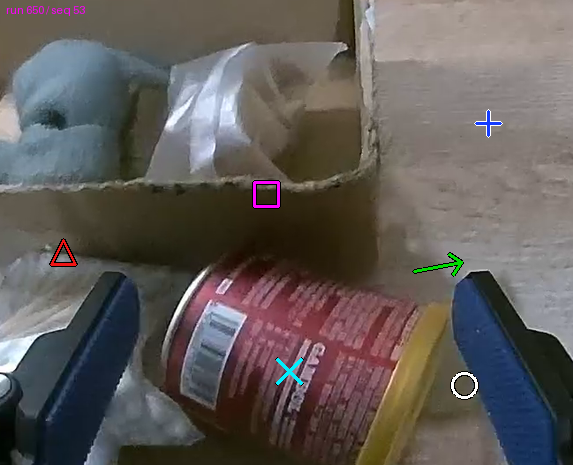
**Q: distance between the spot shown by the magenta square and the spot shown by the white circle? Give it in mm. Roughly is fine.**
91

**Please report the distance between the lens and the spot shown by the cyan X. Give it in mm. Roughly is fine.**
124

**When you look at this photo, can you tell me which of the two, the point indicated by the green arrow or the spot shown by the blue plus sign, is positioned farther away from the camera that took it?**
spot shown by the blue plus sign

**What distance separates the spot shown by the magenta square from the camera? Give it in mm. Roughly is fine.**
135

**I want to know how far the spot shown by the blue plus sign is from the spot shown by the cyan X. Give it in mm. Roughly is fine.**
146

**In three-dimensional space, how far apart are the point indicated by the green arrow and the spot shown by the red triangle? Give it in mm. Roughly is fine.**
135

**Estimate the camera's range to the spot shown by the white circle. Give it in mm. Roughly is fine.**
165

